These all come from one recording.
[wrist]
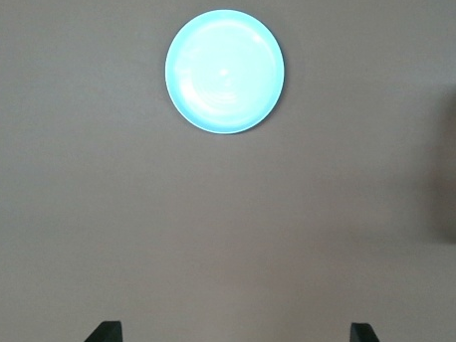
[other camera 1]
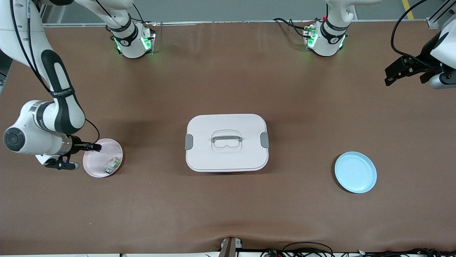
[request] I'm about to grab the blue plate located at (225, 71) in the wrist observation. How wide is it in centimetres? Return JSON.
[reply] {"result_cm": 18.7}
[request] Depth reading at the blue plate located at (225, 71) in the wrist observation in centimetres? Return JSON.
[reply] {"result_cm": 60.4}
